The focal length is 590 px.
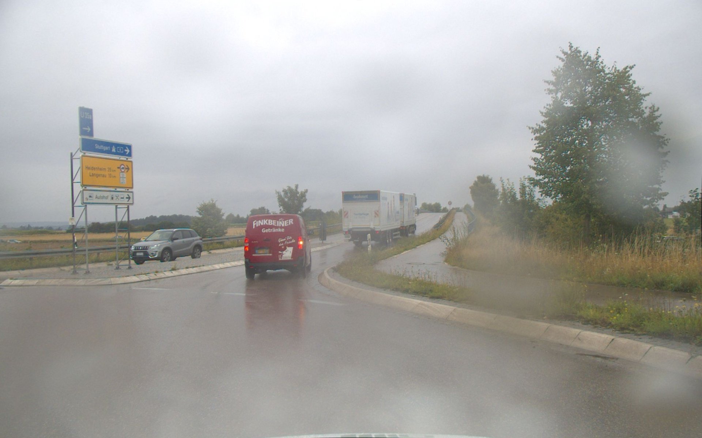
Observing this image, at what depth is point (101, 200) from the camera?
19993 millimetres

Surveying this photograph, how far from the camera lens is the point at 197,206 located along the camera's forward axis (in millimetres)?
49343

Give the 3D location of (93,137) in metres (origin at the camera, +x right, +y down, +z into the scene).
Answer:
(-8.77, -2.48, 19.70)

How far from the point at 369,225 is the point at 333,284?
23079 mm

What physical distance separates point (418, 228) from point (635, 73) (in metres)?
29.4

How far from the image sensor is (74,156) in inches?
760

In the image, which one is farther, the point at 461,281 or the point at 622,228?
the point at 622,228

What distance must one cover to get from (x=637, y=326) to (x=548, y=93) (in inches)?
474

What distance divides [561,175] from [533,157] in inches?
109

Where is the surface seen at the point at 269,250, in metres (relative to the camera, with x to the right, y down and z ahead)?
(-2.58, 0.99, 17.43)

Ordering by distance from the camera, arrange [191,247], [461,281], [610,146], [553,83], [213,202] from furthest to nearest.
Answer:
[213,202], [191,247], [553,83], [610,146], [461,281]

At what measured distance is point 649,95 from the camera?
17.7 m

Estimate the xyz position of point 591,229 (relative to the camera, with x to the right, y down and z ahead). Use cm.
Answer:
(777, 43, 1952)

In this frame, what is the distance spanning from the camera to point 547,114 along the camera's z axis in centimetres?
1904

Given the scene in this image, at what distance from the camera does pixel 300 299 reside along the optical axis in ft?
57.4

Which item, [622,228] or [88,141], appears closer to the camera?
[622,228]

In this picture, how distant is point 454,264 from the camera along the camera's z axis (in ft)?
62.6

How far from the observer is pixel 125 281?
17742mm

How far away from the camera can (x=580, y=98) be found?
1695 cm

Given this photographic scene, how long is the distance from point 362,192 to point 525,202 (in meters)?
10.3

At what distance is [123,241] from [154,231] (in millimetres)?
15611

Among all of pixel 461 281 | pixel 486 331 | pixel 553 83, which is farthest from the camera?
pixel 553 83

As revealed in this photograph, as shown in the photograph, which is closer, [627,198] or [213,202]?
[627,198]
